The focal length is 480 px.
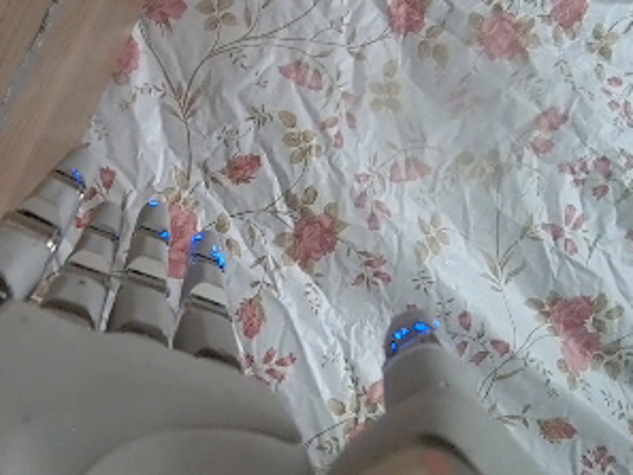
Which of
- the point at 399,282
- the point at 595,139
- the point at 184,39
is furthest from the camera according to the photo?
the point at 595,139

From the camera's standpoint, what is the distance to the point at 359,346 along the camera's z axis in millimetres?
623

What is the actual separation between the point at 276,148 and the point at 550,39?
36.3 centimetres

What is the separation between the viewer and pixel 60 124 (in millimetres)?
379

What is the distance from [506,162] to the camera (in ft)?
2.222

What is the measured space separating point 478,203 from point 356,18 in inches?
10.30

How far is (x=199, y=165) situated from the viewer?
1.820 ft

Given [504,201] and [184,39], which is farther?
[504,201]

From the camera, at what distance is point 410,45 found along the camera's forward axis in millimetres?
632

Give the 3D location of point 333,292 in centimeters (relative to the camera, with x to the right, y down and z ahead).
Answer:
(1.4, 6.2, 61.5)

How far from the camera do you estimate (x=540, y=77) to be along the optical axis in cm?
67.6

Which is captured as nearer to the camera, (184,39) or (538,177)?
(184,39)

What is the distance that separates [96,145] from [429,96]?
41.1cm

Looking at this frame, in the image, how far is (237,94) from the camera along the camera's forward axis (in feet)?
1.842

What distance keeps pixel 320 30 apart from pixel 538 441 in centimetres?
55.4

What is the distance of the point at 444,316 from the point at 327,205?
0.196m

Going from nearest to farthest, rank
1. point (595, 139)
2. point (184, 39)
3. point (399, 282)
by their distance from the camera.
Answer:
point (184, 39) → point (399, 282) → point (595, 139)

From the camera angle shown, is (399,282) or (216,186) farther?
(399,282)

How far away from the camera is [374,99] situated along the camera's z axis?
0.620 metres

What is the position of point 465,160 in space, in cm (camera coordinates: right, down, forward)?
(17.3, -9.0, 66.4)

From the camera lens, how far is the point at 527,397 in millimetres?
702

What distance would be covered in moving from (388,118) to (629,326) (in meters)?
0.399

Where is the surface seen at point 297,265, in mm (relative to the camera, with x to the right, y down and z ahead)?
(-29, 31, 599)
